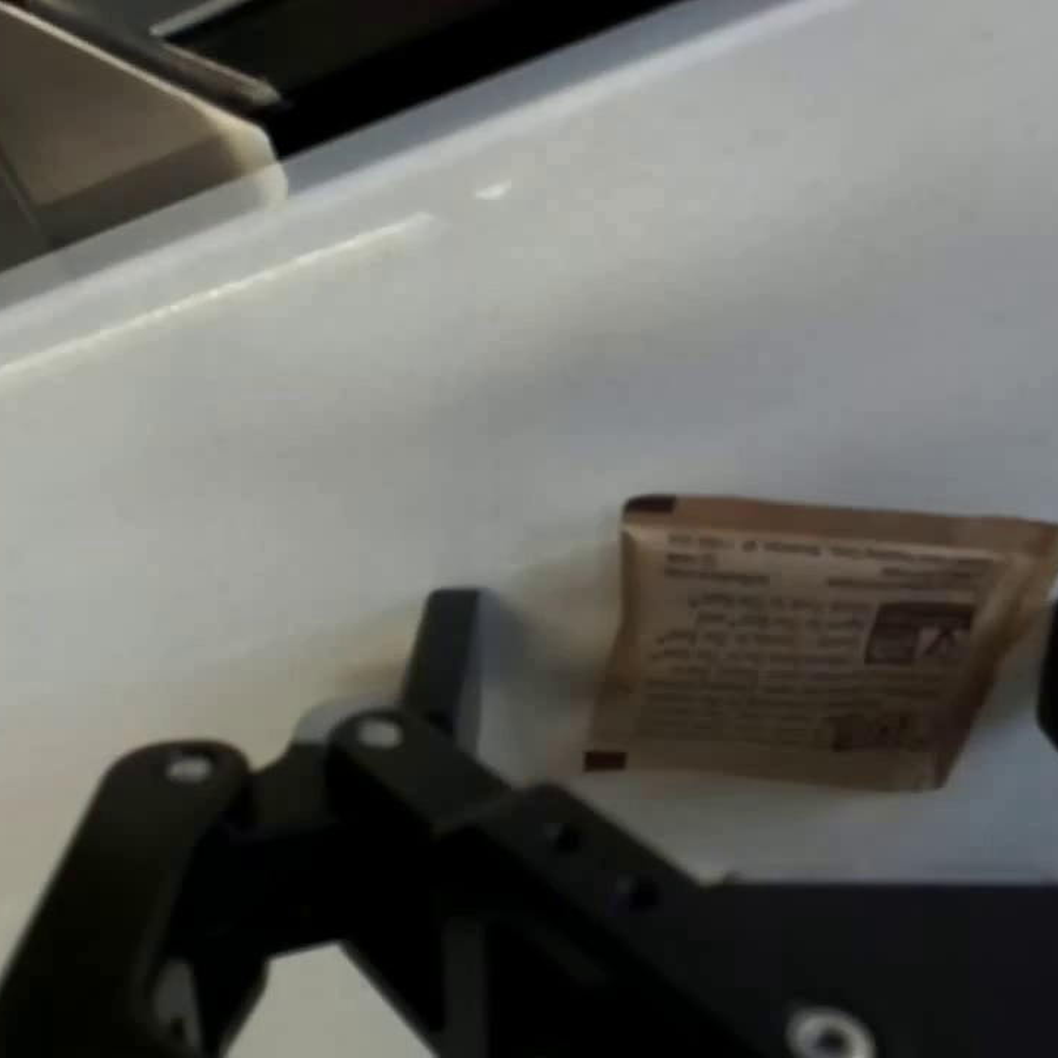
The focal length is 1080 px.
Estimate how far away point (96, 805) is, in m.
0.102
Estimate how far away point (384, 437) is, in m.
0.146
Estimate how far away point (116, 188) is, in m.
0.179
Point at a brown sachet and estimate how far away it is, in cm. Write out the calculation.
Location: (804, 661)
Edge pixels: (616, 630), (1008, 659)
Apparent span = √((1008 − 616)² + (659 − 630)²) = 393 px
Actual span ≈ 5.5 cm
Distance from the camera = focal length × actual span ÷ apparent span = 1080 × 5.5 ÷ 393 = 15.1 cm
